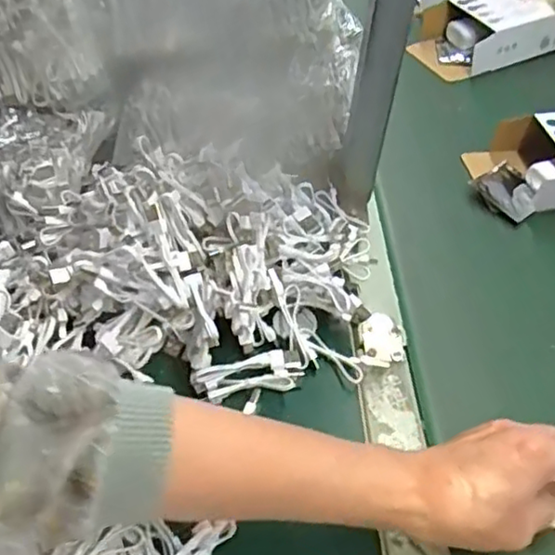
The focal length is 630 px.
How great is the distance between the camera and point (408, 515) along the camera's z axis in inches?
13.24

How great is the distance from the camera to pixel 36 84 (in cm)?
50.8

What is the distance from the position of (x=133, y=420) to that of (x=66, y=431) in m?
0.032

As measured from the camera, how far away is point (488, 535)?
13.66 inches

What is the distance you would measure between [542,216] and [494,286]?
0.092 m

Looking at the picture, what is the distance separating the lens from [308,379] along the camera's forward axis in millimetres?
467

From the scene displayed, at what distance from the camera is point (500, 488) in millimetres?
347

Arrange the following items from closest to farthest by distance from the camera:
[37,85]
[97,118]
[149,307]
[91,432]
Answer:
[91,432] < [149,307] < [37,85] < [97,118]

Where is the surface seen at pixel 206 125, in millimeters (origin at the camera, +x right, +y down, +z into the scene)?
(-67, -144, 588)

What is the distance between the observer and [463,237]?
0.592m

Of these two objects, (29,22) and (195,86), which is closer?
(29,22)

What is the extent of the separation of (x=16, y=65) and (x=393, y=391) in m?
0.389

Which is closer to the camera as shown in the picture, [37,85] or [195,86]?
[37,85]

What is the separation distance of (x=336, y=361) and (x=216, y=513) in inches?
6.64

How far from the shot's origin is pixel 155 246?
18.24 inches

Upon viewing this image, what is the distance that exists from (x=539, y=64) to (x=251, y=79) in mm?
413

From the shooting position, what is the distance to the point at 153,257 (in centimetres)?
46.1

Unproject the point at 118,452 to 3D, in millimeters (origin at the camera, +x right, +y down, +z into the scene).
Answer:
(-74, 81, 297)

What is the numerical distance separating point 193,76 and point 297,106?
0.100m

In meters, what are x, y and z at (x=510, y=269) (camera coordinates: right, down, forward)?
(0.214, -0.008, 0.583)

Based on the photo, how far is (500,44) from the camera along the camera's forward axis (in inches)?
29.97

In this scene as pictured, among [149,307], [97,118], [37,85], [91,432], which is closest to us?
[91,432]

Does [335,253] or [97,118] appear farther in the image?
[97,118]
